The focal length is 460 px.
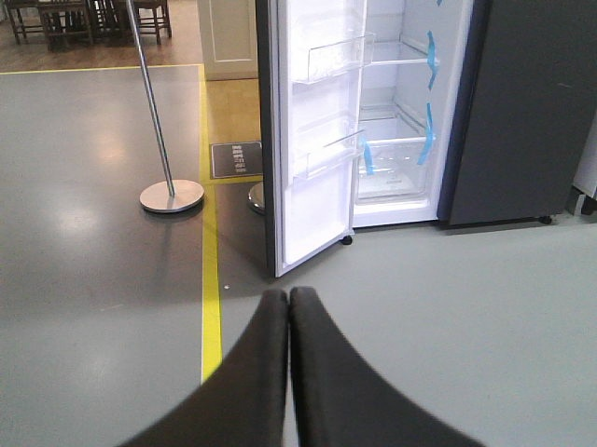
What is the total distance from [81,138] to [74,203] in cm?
82.3

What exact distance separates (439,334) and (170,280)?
857 millimetres

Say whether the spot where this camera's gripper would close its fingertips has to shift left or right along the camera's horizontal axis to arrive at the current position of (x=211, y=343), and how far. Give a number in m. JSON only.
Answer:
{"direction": "left", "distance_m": 0.212}

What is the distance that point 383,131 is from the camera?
1.906 m

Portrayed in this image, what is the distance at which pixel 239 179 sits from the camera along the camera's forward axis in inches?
85.97

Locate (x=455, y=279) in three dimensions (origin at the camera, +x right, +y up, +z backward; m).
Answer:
(0.548, -0.245, -1.506)

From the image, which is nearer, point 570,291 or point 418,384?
point 418,384

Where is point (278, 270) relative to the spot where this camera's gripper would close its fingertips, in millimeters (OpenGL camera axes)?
(-28, -178, -1326)

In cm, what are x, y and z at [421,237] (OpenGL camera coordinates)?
(49.9, -12.1, -172.2)

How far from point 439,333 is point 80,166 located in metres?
1.897

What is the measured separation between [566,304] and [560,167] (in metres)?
0.525

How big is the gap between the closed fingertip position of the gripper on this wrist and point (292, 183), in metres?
1.203

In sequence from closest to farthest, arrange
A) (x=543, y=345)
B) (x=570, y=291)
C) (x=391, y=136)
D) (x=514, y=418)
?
(x=514, y=418) < (x=543, y=345) < (x=570, y=291) < (x=391, y=136)

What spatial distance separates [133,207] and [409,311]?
3.996ft

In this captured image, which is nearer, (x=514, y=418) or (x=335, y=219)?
(x=514, y=418)

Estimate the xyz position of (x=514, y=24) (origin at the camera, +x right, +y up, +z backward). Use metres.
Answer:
(0.671, 0.533, -1.369)

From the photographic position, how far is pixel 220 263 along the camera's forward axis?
1.611 metres

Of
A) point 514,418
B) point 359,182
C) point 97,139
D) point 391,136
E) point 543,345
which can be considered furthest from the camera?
point 97,139

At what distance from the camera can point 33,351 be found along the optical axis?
1.288 m

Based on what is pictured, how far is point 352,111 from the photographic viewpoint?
1.393 meters

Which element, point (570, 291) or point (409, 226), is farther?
point (409, 226)

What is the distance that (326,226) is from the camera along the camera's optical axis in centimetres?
156.6

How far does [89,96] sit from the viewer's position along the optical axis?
3435 mm

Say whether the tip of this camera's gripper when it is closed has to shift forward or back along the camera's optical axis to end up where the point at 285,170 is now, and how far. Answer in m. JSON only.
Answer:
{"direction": "forward", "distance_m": 1.153}

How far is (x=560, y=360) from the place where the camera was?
47.90 inches

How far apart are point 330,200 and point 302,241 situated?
16.5 cm

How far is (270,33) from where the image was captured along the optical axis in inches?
43.29
